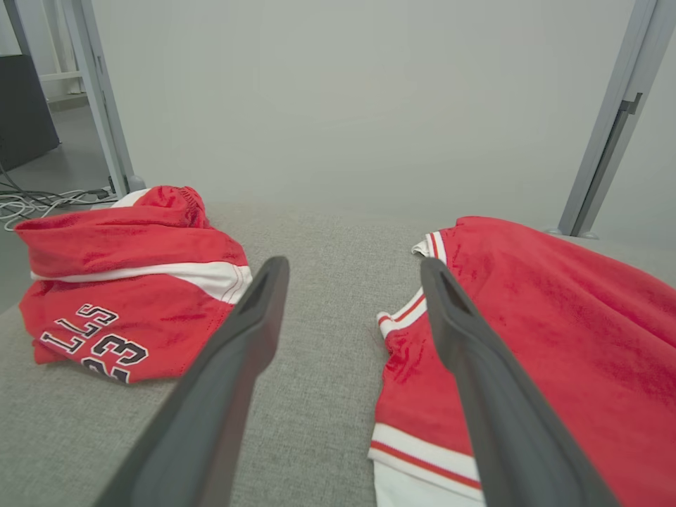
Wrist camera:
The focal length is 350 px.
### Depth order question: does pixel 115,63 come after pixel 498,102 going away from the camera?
yes

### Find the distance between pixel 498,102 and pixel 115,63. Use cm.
78.3 centimetres

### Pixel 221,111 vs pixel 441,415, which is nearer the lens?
pixel 441,415

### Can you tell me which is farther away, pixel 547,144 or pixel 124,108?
pixel 124,108

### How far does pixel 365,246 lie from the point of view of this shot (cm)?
35.2 centimetres

